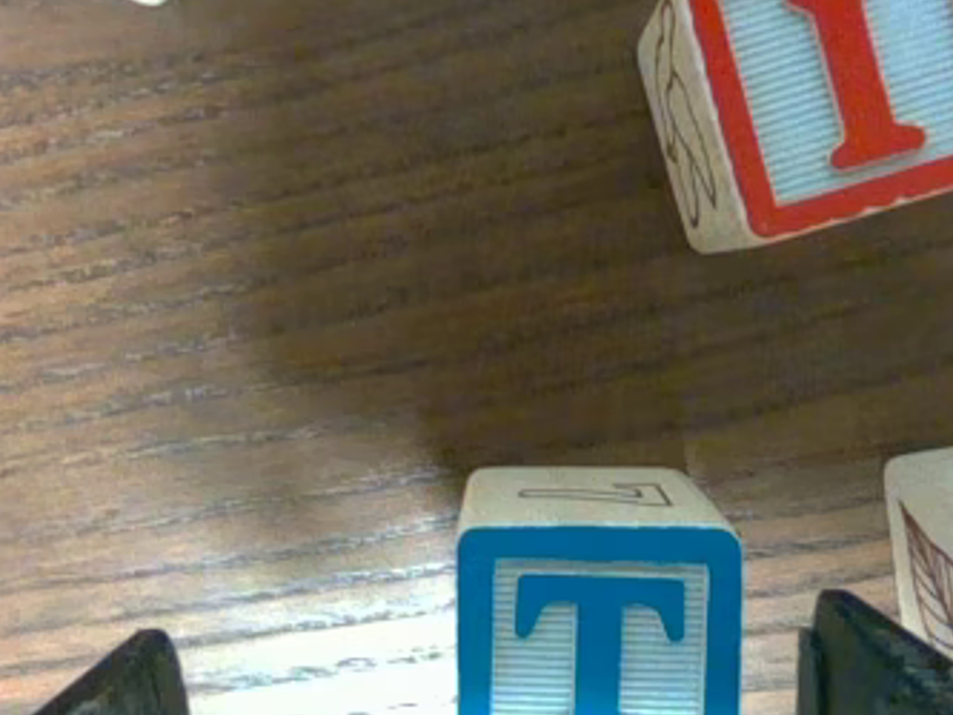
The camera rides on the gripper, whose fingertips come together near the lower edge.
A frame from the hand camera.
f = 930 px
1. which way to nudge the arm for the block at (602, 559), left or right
right
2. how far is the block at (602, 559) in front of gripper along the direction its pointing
~7 mm
